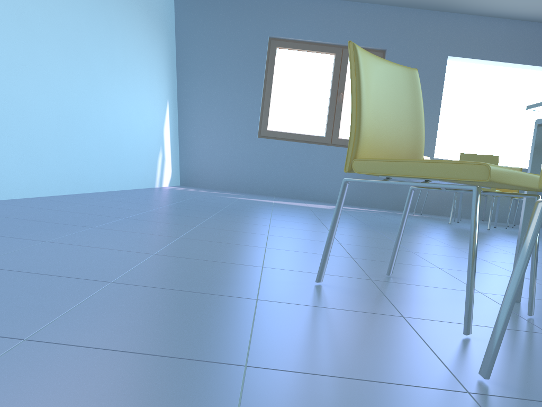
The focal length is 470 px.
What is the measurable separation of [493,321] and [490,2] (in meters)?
5.27

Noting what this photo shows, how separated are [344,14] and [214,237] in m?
4.67

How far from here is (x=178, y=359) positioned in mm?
736

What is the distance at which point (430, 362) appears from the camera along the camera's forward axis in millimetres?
847

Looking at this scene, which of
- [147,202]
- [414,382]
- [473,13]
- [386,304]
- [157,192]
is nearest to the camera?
[414,382]

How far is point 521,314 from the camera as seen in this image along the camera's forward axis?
128 cm

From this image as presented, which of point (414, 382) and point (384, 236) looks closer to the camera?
point (414, 382)

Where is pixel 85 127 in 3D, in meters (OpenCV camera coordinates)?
(-1.29, -0.53, 3.27)

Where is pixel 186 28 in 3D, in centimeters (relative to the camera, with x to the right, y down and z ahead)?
(-105, -218, 584)

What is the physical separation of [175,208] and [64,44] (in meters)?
1.20

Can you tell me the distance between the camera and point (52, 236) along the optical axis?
163 cm

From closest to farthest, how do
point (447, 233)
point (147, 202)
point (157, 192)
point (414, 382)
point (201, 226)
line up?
point (414, 382) < point (201, 226) < point (147, 202) < point (447, 233) < point (157, 192)

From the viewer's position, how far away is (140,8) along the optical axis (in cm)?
437

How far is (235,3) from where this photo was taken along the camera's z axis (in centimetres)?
582

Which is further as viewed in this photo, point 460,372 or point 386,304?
point 386,304

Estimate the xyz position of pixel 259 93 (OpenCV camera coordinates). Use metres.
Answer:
(-0.15, -1.38, 5.88)

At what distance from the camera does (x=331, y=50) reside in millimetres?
5884

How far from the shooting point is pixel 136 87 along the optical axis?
13.8 feet

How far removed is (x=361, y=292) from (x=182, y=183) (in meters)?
4.88

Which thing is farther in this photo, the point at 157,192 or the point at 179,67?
the point at 179,67

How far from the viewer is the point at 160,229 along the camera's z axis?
81.9 inches

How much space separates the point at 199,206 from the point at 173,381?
277cm

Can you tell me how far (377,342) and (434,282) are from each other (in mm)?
747
